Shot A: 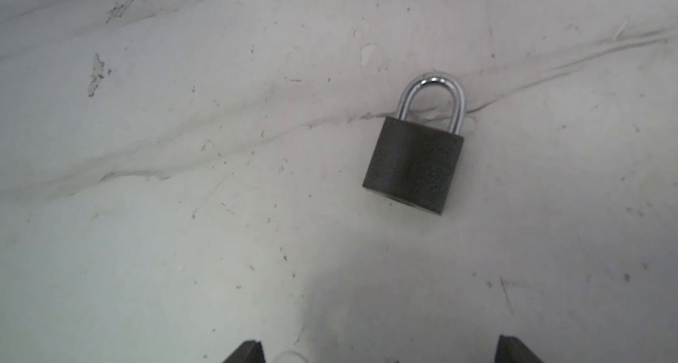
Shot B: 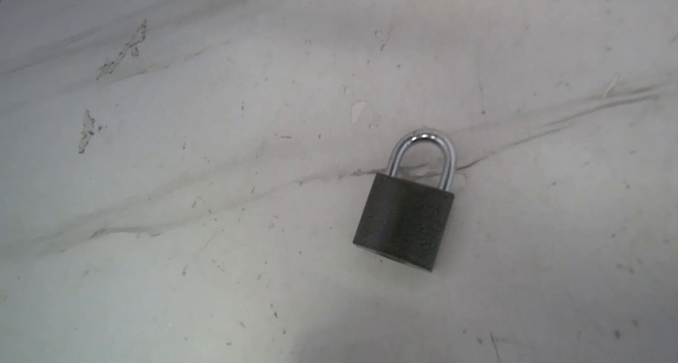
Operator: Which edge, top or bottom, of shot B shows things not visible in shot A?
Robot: Top.
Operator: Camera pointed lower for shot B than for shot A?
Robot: No.
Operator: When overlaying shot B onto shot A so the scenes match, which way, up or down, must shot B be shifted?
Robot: Up.
